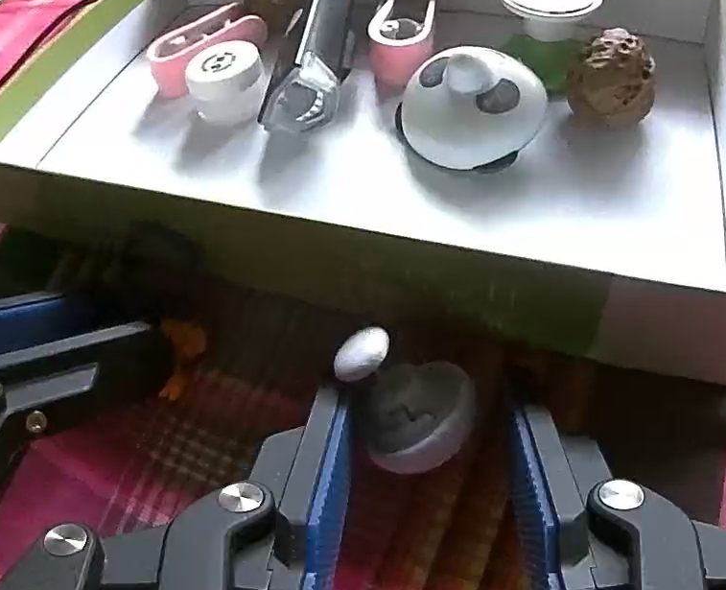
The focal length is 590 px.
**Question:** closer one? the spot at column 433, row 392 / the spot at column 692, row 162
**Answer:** the spot at column 433, row 392

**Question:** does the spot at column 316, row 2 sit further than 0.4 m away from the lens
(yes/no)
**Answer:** no

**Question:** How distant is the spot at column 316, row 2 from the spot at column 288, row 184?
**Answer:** 0.068 m

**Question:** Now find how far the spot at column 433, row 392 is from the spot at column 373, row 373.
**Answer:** 0.012 m

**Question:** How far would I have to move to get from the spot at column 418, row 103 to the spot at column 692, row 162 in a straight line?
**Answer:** 0.086 m

